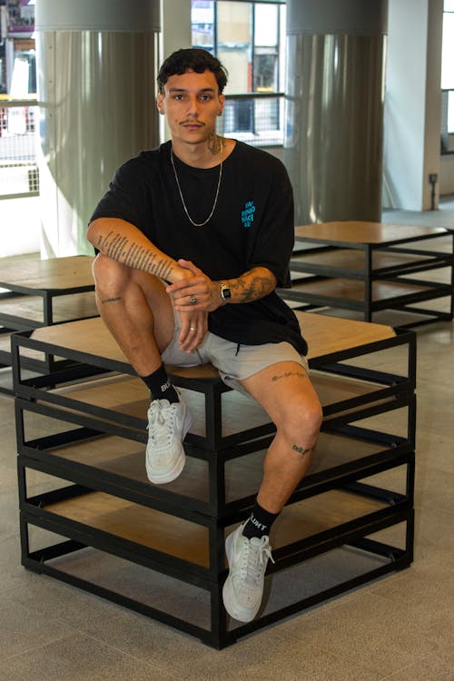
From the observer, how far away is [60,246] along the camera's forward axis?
22.7 feet

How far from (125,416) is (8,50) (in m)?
7.78

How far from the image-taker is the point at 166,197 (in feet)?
8.55

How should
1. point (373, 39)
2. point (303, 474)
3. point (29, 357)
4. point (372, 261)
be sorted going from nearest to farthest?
point (303, 474)
point (29, 357)
point (372, 261)
point (373, 39)

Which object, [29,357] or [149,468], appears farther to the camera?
[29,357]

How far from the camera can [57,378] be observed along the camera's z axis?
281cm

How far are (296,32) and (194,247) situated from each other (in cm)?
577

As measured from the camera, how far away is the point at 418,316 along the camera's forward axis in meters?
6.38

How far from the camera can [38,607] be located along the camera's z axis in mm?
2625

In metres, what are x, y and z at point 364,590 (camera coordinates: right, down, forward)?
(0.36, 0.66, 2.72)

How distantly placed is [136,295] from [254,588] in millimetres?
735

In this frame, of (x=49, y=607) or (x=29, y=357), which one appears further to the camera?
(x=29, y=357)

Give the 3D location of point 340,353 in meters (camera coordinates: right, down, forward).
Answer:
(0.28, 0.03, 2.55)

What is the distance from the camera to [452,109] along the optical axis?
13180 millimetres

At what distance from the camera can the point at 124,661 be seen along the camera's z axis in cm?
236

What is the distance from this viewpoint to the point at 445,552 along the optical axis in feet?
9.68

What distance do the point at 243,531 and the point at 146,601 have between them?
452 mm

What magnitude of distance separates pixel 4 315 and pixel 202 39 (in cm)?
718

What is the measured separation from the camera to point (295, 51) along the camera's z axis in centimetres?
796

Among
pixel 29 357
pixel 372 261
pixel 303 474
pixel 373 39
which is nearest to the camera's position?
pixel 303 474

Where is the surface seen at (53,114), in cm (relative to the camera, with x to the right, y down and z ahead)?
(-113, -147, 671)

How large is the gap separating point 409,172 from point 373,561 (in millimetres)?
9226
